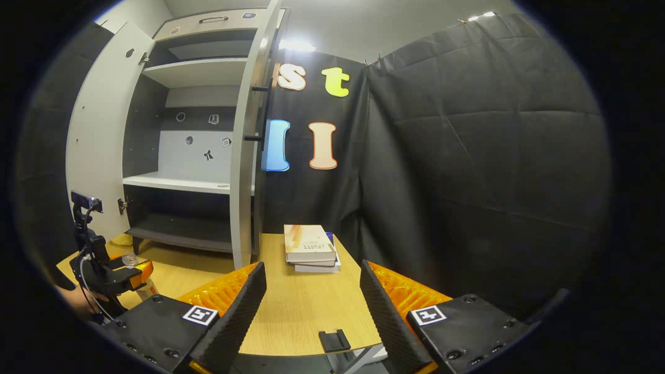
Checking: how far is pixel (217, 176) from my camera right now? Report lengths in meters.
0.685 m.
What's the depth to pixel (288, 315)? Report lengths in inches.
16.5 in.
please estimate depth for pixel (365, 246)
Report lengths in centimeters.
109.3 cm.
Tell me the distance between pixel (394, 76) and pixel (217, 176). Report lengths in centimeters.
112.0 cm.
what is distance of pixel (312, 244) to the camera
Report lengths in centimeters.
68.6 cm.
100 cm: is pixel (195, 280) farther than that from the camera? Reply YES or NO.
NO.
